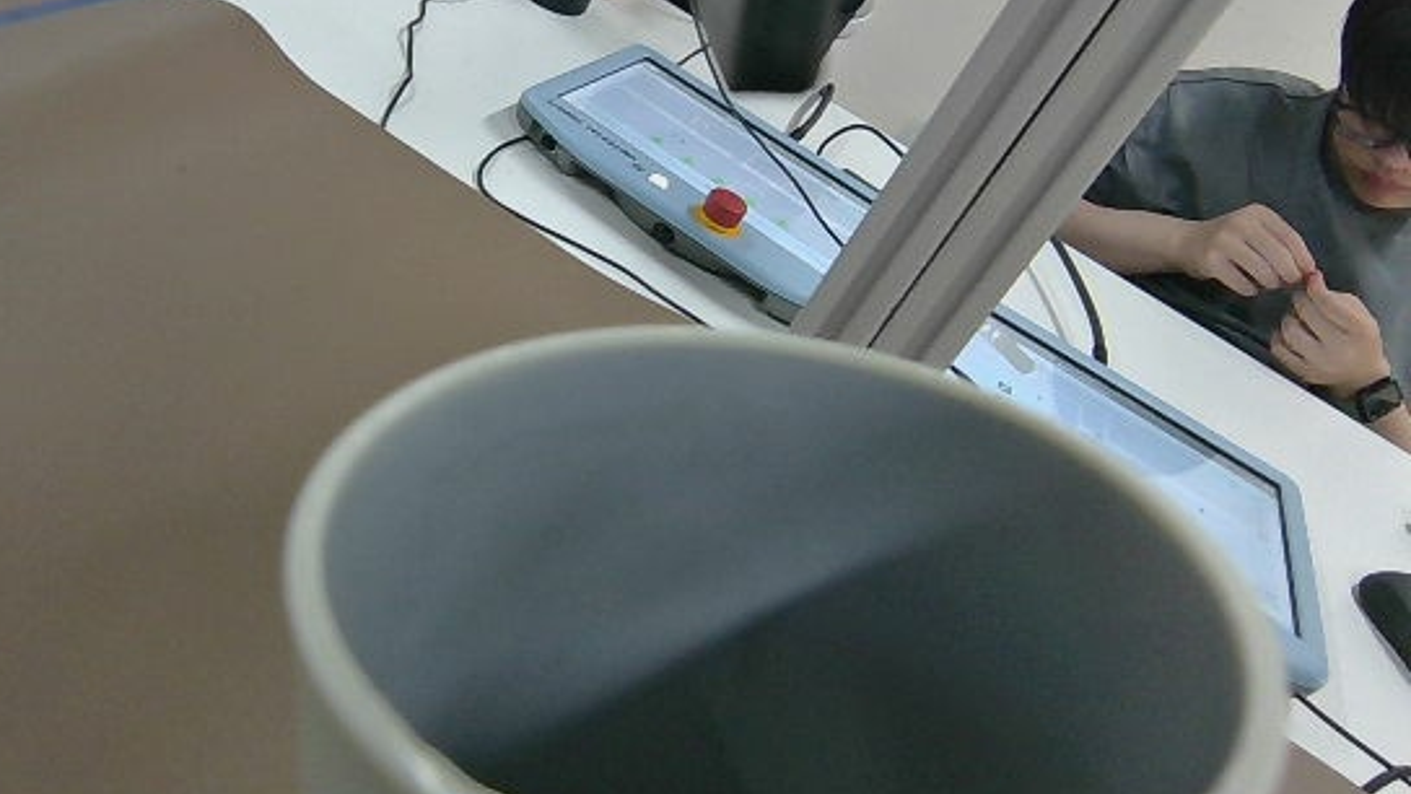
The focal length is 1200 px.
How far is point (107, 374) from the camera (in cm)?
40.2
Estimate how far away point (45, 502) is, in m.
0.353
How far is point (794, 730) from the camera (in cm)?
15.8
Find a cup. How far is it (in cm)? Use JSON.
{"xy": [665, 590], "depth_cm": 15.6}
